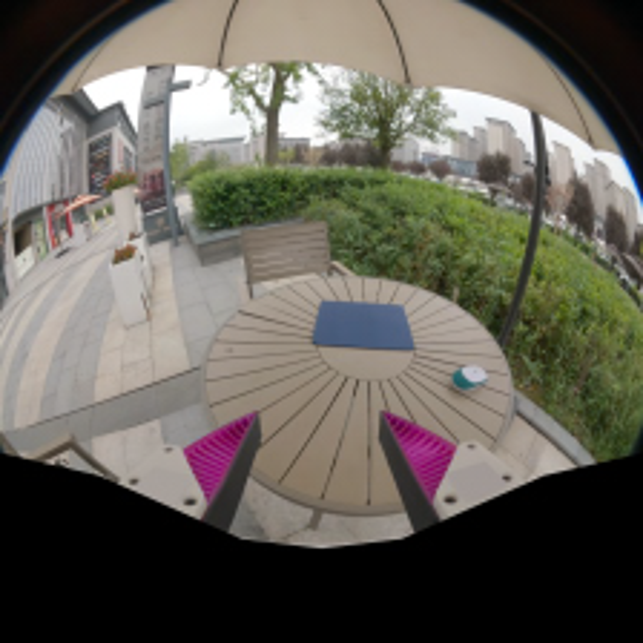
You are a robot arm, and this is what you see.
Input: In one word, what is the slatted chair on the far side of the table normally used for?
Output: Sitting
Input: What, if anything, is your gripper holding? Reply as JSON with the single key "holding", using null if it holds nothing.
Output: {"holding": null}
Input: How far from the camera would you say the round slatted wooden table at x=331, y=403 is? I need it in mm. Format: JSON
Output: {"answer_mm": 470}
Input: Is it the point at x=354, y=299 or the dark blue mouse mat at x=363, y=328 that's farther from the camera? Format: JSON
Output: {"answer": "point at x=354, y=299"}
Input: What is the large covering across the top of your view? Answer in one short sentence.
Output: It is a beige parasol.
